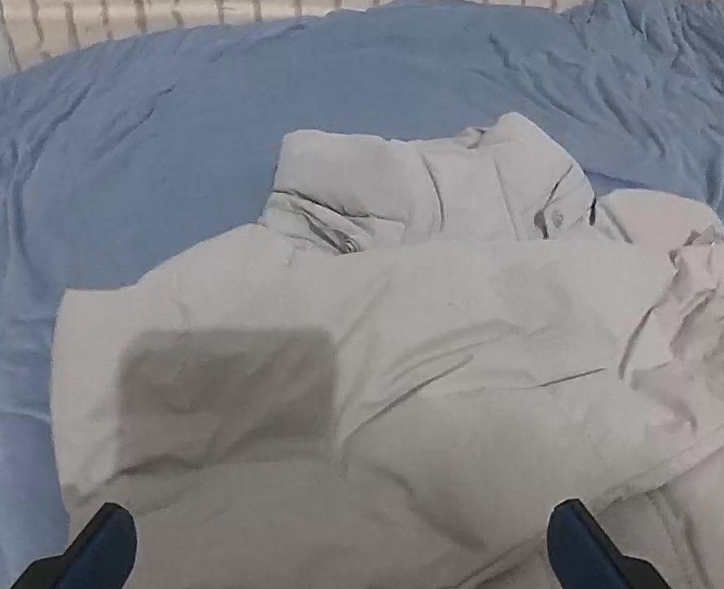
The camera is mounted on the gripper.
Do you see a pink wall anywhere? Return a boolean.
False

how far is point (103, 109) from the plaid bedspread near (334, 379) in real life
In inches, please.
I don't see any plaid bedspread in this image.

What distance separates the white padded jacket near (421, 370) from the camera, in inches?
8.5 in

